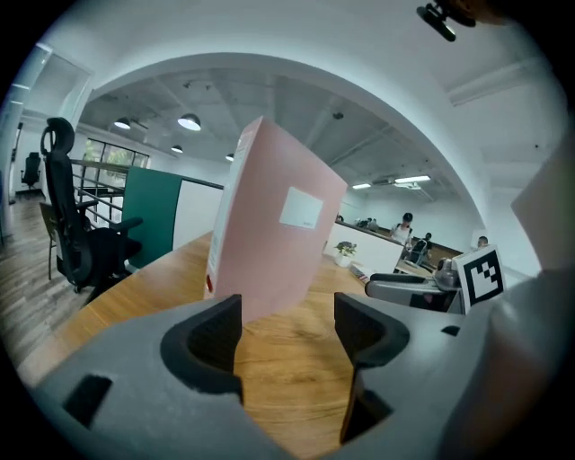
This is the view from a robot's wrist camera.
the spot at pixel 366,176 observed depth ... 196.8 inches.
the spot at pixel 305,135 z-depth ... 154.9 inches.
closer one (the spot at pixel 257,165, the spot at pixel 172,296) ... The spot at pixel 257,165.
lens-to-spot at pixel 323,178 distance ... 8.7 inches.
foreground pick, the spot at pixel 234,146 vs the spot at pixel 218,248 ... The spot at pixel 218,248.
